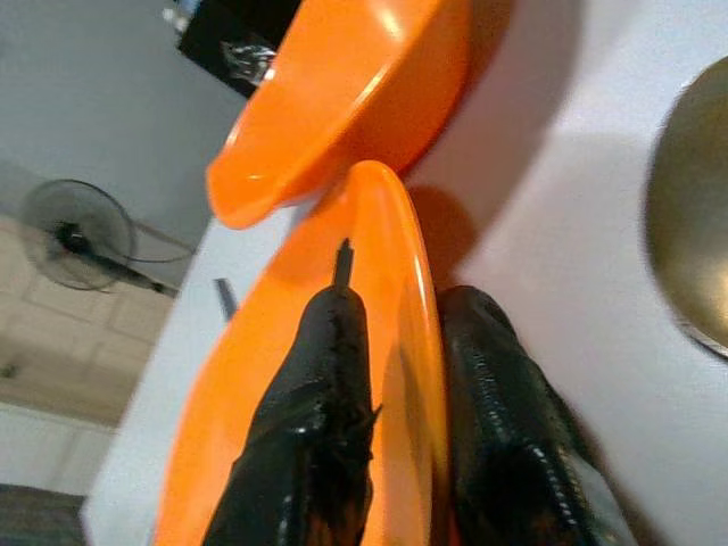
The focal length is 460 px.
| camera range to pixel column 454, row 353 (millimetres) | 76 |
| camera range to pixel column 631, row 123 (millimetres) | 110 |
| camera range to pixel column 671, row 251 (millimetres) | 80 |
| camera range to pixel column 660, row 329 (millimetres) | 84 |
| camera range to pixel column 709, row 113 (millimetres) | 85 |
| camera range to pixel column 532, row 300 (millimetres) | 109 |
